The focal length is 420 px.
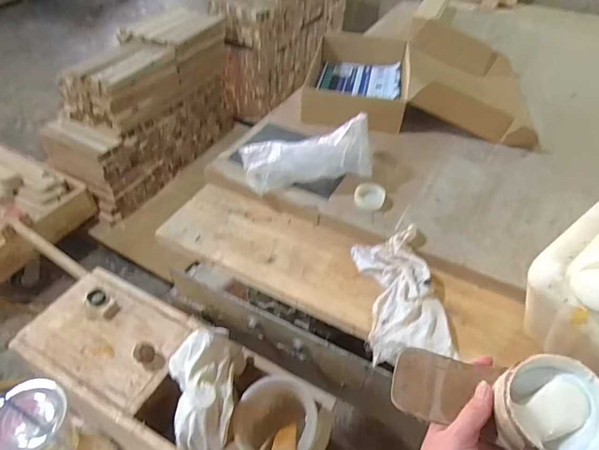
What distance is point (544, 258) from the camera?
347mm

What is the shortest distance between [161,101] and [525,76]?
1.37 metres

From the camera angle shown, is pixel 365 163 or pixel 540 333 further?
pixel 365 163

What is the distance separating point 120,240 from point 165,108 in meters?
0.59

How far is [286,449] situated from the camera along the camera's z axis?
0.55 meters

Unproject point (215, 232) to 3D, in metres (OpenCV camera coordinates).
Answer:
(-0.135, 0.011, 0.661)

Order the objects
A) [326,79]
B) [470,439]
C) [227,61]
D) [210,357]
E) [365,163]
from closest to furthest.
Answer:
[470,439]
[210,357]
[365,163]
[326,79]
[227,61]

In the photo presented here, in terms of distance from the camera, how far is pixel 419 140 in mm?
786

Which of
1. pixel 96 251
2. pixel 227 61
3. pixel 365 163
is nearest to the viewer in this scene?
pixel 365 163

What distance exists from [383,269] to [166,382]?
387 mm

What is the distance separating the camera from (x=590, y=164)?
719mm

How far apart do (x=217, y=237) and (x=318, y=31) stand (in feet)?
6.73

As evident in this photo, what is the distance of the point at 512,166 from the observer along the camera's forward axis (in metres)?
0.74

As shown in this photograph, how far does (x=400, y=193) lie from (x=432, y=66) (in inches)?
15.99

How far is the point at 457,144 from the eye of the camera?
791 mm

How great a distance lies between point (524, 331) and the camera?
53.8 centimetres

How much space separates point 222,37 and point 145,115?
58.8cm

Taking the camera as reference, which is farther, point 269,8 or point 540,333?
point 269,8

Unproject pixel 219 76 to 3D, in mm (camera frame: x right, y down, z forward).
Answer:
(-398, -742, 2073)

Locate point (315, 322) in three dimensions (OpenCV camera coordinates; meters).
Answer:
(0.024, 0.145, 0.620)

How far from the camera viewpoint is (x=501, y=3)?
1743 mm

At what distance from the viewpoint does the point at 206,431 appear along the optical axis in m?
0.54

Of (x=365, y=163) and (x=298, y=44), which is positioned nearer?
(x=365, y=163)
